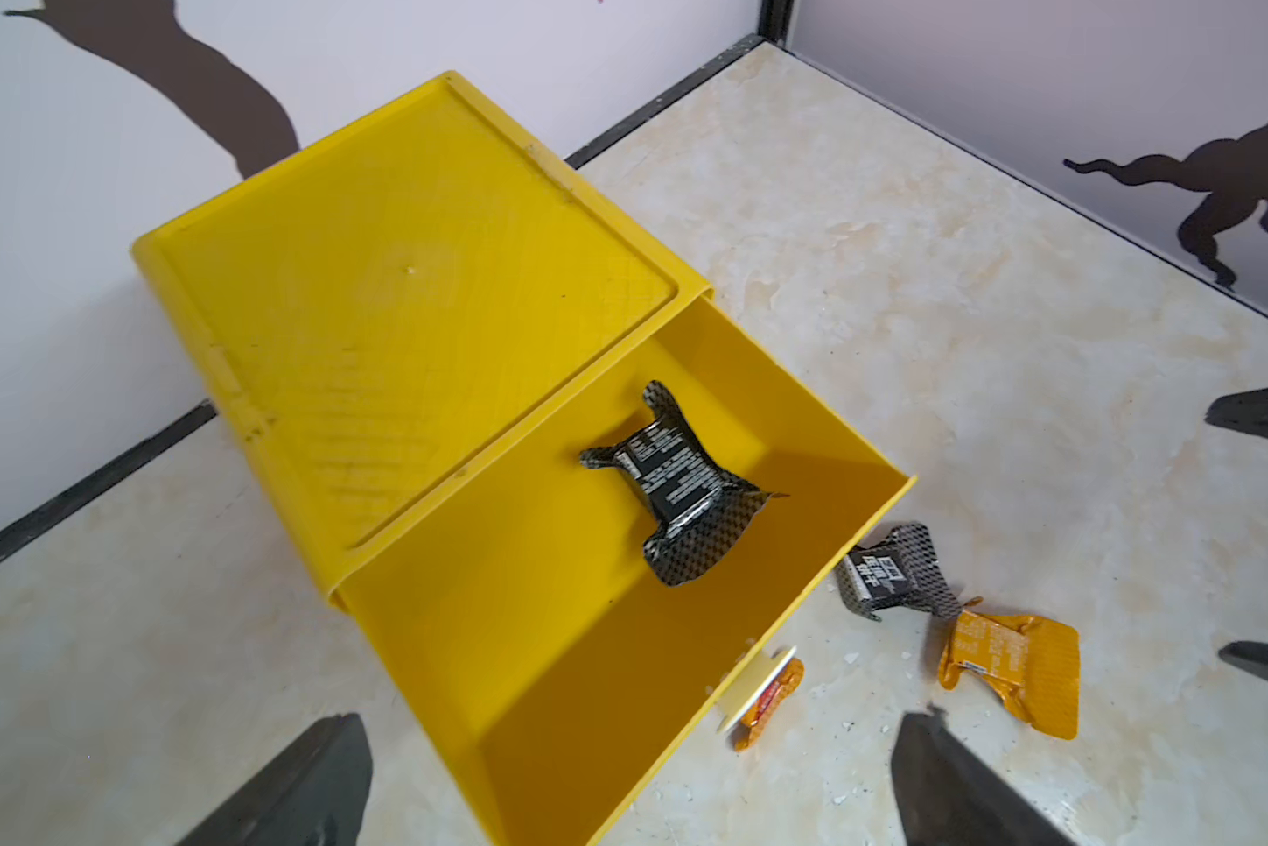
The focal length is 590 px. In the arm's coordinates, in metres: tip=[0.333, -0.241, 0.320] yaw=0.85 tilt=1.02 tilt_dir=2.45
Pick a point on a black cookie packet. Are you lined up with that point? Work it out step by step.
Black cookie packet: at (704, 504)
Spot straight below the gripper: (632, 775)
Gap right in the picture ~ 0.033 m
Gap up in the picture ~ 0.100 m
Picture right, in the arm's axes = (cos(yaw), sin(yaw)) = (cos(0.85), sin(0.85)) = (0.660, 0.751)
Picture up, in the arm's axes = (-sin(yaw), cos(yaw)) = (-0.751, 0.660)
Move = gap right * picture right + gap up * picture up = 0.033 * (0.660, 0.751) + 0.100 * (-0.751, 0.660) = (-0.053, 0.091) m
Target = tip + move = (0.333, -0.241) + (-0.053, 0.091) = (0.280, -0.150) m
Distance to move = sqrt((-0.053)**2 + 0.091**2) = 0.105 m
Lined up (within 0.02 m)? 0.105 >= 0.02, so no
